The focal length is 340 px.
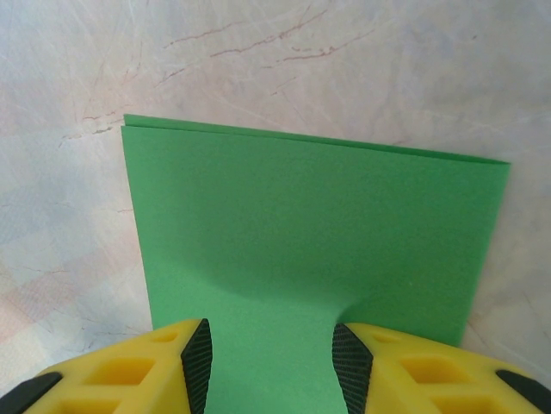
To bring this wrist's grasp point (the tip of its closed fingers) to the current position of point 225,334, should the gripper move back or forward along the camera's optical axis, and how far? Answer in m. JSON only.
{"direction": "forward", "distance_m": 0.021}

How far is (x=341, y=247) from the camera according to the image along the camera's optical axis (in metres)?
0.08

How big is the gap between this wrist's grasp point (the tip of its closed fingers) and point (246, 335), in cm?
1.9

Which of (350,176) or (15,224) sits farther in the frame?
(15,224)

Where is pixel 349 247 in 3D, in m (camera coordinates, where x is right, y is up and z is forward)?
(0.018, -0.009, 0.080)

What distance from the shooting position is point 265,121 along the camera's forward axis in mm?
78

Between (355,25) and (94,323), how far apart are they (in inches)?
6.45

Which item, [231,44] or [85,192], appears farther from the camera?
[85,192]

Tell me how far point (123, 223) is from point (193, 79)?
61mm

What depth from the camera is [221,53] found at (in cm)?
7.7

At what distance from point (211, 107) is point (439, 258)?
0.206ft

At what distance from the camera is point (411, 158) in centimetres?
6.6

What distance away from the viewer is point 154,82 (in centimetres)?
8.9

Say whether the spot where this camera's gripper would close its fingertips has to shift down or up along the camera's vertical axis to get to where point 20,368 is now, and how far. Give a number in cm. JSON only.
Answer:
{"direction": "down", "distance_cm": 7.9}

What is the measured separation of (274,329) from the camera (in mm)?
102

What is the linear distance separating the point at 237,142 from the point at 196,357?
0.171 ft

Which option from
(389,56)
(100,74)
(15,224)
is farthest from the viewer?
(15,224)

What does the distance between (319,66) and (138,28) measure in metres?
0.05

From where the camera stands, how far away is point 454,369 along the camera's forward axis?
65mm

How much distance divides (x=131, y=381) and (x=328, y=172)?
63 mm

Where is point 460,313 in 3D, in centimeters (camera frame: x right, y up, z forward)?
(4.1, -2.3, 7.2)

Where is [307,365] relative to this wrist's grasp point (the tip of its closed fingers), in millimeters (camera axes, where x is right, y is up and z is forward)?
(9, -12, 8)

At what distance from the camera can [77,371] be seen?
6.5cm

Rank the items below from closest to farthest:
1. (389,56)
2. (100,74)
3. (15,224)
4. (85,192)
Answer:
(389,56) → (100,74) → (85,192) → (15,224)

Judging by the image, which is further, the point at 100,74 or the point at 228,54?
the point at 100,74

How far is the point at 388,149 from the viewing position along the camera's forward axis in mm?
67

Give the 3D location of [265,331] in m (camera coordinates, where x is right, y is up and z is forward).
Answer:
(-0.002, -0.038, 0.104)
